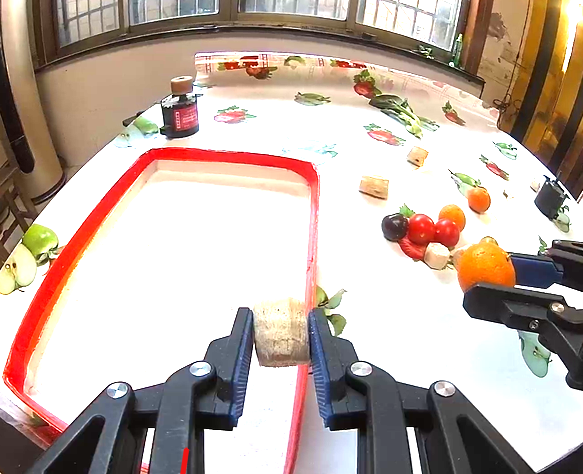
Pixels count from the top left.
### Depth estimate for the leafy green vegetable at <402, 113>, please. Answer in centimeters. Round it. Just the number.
52

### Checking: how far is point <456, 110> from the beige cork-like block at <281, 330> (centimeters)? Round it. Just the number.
84

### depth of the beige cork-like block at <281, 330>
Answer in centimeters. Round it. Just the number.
11

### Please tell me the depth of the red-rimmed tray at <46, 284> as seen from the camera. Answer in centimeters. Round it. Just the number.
15

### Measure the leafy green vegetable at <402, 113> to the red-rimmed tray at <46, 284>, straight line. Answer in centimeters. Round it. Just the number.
64

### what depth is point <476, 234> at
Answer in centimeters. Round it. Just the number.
30

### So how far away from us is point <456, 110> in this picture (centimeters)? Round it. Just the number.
65

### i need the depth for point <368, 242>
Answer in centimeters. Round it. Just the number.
27

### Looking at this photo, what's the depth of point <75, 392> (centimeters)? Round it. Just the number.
13

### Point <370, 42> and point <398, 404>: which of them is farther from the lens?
point <370, 42>

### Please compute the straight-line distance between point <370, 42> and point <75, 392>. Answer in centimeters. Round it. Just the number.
153

